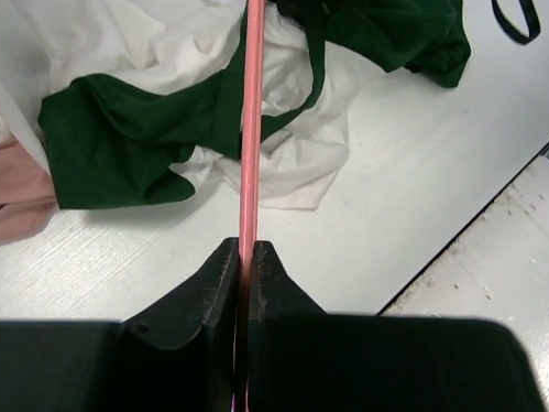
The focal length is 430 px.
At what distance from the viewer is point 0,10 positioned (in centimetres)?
30.6

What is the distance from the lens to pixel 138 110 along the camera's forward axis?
1.229 feet

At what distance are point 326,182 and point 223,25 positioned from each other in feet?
0.648

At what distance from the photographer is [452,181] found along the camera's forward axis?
0.493m

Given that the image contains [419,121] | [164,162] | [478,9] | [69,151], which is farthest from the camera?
[478,9]

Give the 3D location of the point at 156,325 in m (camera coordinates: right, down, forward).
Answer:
(-0.021, 0.021, 0.076)

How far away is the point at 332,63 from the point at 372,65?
7.2 cm

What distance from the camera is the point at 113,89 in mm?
381

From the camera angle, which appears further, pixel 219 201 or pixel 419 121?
pixel 419 121

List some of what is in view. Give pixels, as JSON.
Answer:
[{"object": "hanger", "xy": [253, 94]}]

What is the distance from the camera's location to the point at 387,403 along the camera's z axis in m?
0.030

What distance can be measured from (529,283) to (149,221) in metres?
0.413

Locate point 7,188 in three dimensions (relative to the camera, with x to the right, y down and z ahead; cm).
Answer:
(-25.5, -1.6, 39.9)

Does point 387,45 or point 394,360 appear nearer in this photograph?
point 394,360

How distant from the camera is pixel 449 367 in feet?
0.104

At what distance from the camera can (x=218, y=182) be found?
1.516ft

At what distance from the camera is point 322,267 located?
1.482 ft

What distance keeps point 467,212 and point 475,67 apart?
7.41 inches
